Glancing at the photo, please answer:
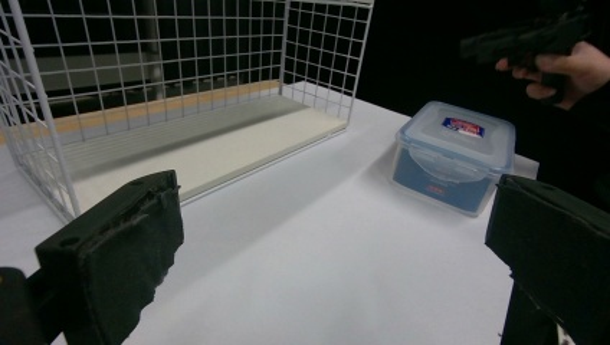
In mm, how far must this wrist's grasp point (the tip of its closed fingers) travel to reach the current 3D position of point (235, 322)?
144

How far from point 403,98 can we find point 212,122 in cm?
46.3

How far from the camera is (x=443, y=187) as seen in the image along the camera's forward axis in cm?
35.5

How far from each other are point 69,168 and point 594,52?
59.2cm

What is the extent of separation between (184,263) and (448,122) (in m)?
0.350

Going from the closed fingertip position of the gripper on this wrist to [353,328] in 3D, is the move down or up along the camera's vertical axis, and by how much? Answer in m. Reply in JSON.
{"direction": "down", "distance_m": 0.101}

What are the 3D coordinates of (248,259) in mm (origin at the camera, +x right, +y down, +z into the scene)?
(-47, 71, 256)

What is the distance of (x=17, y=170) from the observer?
0.314 metres

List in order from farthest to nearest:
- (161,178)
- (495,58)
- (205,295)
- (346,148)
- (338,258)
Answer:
(346,148) → (495,58) → (338,258) → (205,295) → (161,178)

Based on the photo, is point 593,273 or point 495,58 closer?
point 593,273

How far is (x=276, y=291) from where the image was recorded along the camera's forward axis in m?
0.234

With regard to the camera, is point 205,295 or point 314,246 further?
point 314,246

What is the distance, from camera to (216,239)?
0.272 metres

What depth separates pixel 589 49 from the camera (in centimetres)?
36.7

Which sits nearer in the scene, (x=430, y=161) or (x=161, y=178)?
(x=161, y=178)

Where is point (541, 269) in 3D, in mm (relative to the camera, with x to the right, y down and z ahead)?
(54, 22, 71)

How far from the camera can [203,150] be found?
0.375 m

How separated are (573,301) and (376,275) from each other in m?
0.206

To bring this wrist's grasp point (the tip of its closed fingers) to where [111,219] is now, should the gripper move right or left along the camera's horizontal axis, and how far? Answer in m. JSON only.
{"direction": "left", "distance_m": 0.047}

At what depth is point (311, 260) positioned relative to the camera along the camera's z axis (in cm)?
26.5

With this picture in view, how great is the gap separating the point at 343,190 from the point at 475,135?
0.582ft

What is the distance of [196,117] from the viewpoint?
45.5cm

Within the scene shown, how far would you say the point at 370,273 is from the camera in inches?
10.27

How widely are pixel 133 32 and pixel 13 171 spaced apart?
22.3 cm

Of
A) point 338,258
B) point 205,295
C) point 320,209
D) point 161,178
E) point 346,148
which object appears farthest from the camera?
point 346,148

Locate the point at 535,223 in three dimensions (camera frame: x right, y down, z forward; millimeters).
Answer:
(54, 12, 72)

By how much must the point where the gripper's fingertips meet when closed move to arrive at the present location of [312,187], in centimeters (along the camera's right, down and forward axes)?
(-0.1, 1.0, 24.9)
